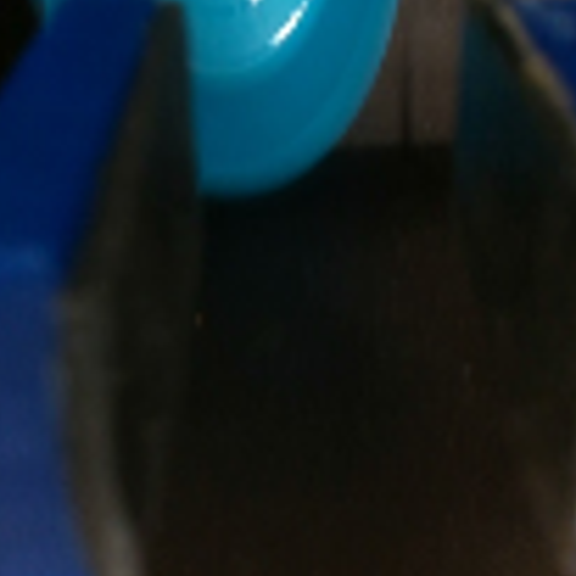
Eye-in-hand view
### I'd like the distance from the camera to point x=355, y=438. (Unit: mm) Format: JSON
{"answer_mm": 505}

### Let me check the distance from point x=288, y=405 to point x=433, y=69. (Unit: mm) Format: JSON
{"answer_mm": 219}

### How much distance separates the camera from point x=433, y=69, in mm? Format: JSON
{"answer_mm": 519}

